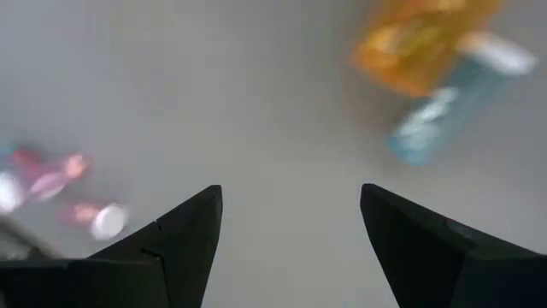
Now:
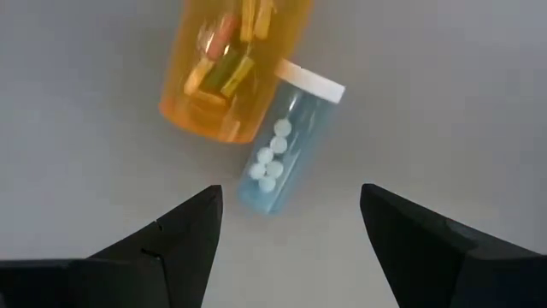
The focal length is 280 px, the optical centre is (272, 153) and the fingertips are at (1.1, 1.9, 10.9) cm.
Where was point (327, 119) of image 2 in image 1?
[496, 93]
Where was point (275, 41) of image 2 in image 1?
[467, 15]
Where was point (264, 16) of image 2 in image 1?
out of view
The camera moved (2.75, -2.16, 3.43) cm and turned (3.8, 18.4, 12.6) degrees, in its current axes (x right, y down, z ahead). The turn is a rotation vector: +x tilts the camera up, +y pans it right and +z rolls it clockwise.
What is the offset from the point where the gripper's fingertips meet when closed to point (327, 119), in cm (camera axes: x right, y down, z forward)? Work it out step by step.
Same point in image 1: (496, 93)
Lens distortion: small, but the point shifts too little to triangulate reliably
Depth ~ 12.6 cm
Right of the camera = (x - centre x) * depth / focal length = (327 - 272) * 12.6 / 280 = 2.5 cm
Down from the camera = (y - centre y) * depth / focal length = (119 - 153) * 12.6 / 280 = -1.5 cm
Offset = (right, down, depth) - fingertips = (2.5, -1.5, 12.6) - (1.1, 1.9, 10.9) = (1.4, -3.4, 1.7) cm
Between the fingers? no
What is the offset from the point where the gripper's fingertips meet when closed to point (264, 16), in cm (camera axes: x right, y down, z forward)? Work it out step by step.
Same point in image 1: out of view, so can't triangulate
Depth ~ 10.0 cm
Right of the camera = (x - centre x) * depth / focal length = (264 - 272) * 10.0 / 280 = -0.3 cm
Down from the camera = (y - centre y) * depth / focal length = (16 - 153) * 10.0 / 280 = -4.9 cm
Offset = (right, down, depth) - fingertips = (-0.3, -4.9, 10.0) - (1.1, 1.9, 10.9) = (-1.4, -6.8, -0.9) cm
Between the fingers? no
